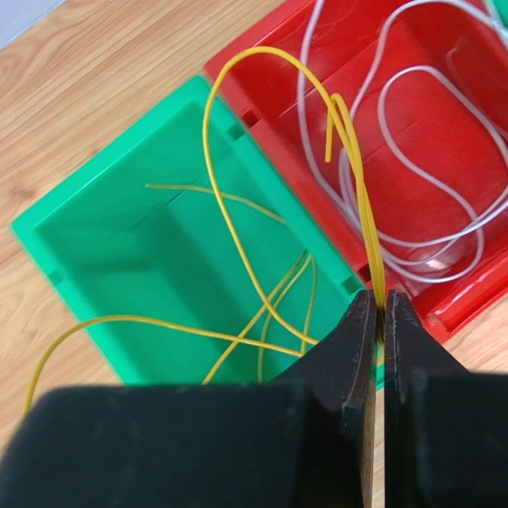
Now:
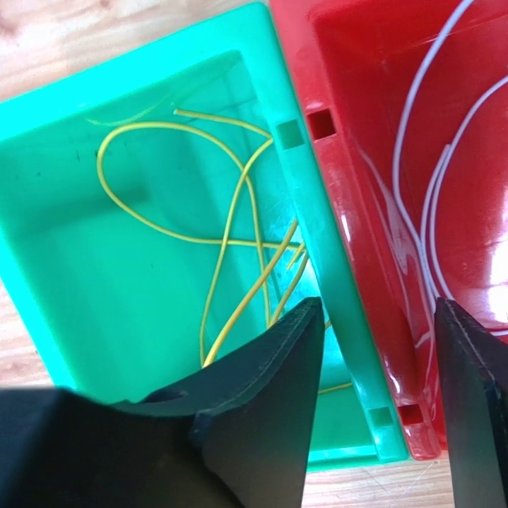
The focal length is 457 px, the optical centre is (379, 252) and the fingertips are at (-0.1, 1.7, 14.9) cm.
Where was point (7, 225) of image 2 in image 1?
[67, 269]
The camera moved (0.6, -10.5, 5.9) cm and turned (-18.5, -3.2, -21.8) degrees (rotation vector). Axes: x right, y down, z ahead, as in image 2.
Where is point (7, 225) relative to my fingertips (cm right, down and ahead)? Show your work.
In image 1: (67, 269)
Lens distortion: small
Corrected for the turn = (67, 269) rotated by (18.5, 3.2, 21.8) degrees = (124, 2)
Parallax in y = 2 - 225 = -223 px
Pixels from centre = 2 - 252 = -250 px
Depth = (focal length · move down - pixels from centre · move ahead) / parallax = (457 · (-10.5) - (-250) · 5.9) / (-223) = (-4798.5 - (-1475)) / (-223) = -3323.5 / (-223) = 14.9 cm
Right of the camera ≈ -12.3 cm
Down from the camera ≈ -0.9 cm
Offset = (right, down, depth) - fingertips = (-12.3, -0.9, 14.9) - (-0.1, 1.7, 14.9) = (-12.2, -2.6, 0.0) cm
Between the fingers? no
